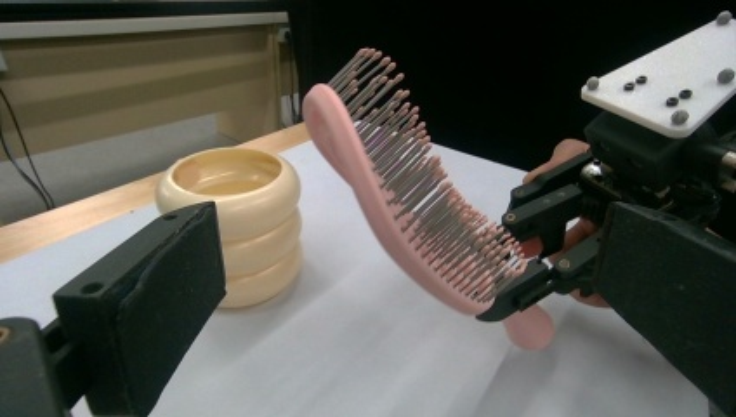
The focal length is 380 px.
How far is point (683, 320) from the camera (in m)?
0.070
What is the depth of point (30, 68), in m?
1.162
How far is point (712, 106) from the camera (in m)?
0.153
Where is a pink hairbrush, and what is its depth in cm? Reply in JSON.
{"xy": [450, 247], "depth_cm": 14.8}
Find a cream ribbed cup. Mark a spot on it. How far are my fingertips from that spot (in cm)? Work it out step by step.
Where the fingertips would meet: pixel (402, 229), depth ≈ 11.2 cm
Cream ribbed cup: pixel (243, 178), depth ≈ 32.3 cm
Ahead = object depth − fingertip depth = 32.3 − 11.2 = 21.1 cm
Right of the fingertips ≈ -11.6 cm
Down from the fingertips ≈ -3.2 cm
Distance = √(ahead² + right² + down²) = √(21.1² + (-11.6)² + (-3.2)²) = 24.3 cm
